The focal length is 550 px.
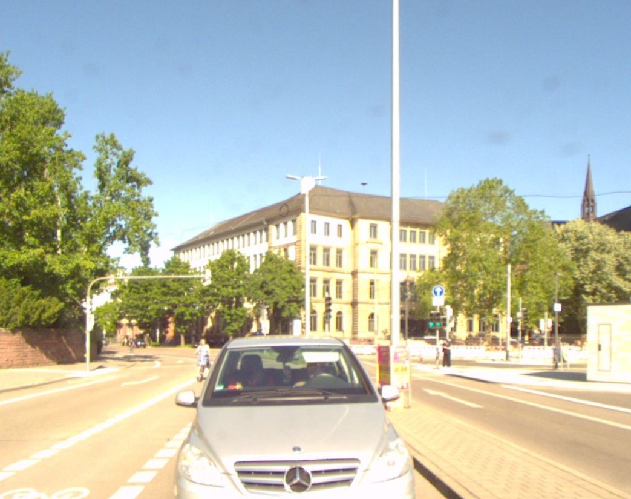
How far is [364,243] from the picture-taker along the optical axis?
269 ft

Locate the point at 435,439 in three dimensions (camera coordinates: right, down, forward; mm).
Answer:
(1809, 2890, 8172)

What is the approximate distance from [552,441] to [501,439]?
0.84 metres

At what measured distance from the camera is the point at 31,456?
7608 millimetres

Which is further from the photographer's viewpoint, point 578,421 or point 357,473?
point 578,421

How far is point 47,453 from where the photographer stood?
800 cm

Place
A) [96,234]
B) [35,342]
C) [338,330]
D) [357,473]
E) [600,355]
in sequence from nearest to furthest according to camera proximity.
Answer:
[357,473], [600,355], [35,342], [96,234], [338,330]

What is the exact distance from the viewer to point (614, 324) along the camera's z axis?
20.0m

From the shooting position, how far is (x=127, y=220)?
113 feet

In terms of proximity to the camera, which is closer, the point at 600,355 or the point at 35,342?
the point at 600,355

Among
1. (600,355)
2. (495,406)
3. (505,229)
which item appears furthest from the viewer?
(505,229)

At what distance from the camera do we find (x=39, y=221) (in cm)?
3105

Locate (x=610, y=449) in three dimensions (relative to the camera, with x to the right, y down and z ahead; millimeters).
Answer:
(4449, 3044, 8331)

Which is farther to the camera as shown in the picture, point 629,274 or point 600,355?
point 629,274

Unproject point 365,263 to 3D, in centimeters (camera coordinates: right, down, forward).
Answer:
(688, 248, 8155)

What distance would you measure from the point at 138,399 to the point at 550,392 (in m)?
12.8

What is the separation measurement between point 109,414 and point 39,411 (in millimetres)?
2208

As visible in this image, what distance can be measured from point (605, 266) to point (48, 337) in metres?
59.3

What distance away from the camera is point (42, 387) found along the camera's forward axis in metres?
20.4

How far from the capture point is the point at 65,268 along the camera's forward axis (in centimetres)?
3207

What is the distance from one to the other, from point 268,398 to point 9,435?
7006 millimetres

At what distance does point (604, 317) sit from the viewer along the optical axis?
2034 cm

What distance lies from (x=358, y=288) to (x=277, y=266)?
15968mm
